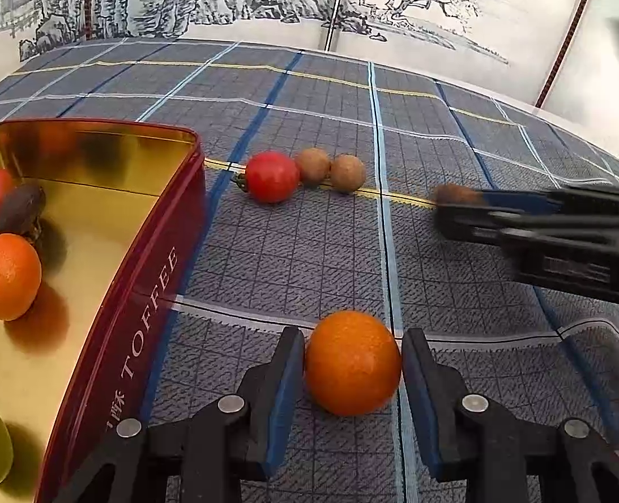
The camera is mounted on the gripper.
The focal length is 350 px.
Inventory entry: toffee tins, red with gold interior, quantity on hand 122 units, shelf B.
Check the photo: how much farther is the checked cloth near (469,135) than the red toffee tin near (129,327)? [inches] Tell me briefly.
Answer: Approximately 8.9in.
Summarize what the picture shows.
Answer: A gripper is grasping a small orange fruit on a plaid cloth, next to a red tin holding other produce.
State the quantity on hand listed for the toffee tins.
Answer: The entry lists 122 units on hand.
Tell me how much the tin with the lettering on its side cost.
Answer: Can't tell from the photo.
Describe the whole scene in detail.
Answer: A gripper with black and blue fingers holds a round orange fruit above a grey plaid cloth, with a red tin with a gold interior and several fruits inside on the left. Behind the fruit, a red tomato and two small brown round objects sit in a row, and another dark gripper, blurred, is at the right near a brown object. A light backdrop with ink-style drawings of a landscape is at the back.
